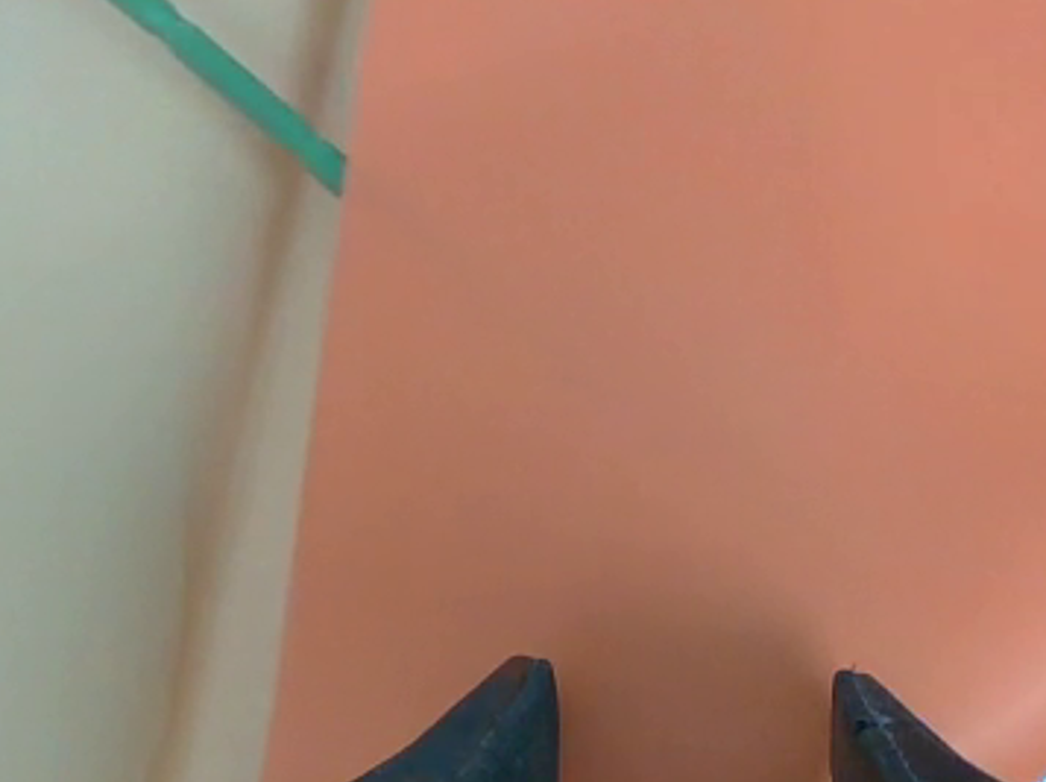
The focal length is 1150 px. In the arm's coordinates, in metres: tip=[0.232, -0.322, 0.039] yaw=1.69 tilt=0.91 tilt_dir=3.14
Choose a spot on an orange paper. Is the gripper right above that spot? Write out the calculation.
Orange paper: pixel (936, 265)
Where the gripper would land: (672, 677)
Gap right in the picture ≈ 0.039 m
Gap up in the picture ≈ 0.061 m
Picture right, in the arm's axes = (cos(yaw), sin(yaw)) = (cos(1.69), sin(1.69)) = (-0.119, 0.993)
Picture up, in the arm's axes = (-sin(yaw), cos(yaw)) = (-0.993, -0.119)
Move = gap right × picture right + gap up × picture up = 0.039 × (-0.119, 0.993) + 0.061 × (-0.993, -0.119) = (-0.065, 0.031) m
Target = tip + move = (0.232, -0.322) + (-0.065, 0.031) = (0.167, -0.291) m
Distance to move = √((-0.065)² + 0.031²) = 0.072 m
Lined up (within 0.02 m)? 0.072 ≥ 0.02, so no
